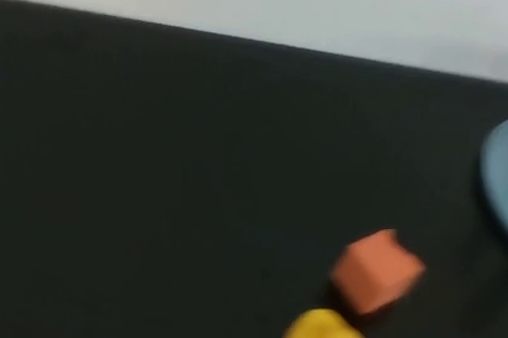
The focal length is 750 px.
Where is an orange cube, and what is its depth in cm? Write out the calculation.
Location: (377, 270)
Edge pixels: (343, 294), (403, 249)
Apparent size = √((403 − 343)² + (294 − 249)²) = 75 px
Physical size ≈ 5.4 cm
Depth = focal length × physical size / apparent size = 750 × 5.4 / 75 = 54.0 cm
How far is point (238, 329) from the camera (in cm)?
48.9
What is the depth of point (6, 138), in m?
0.54
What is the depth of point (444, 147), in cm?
68.6
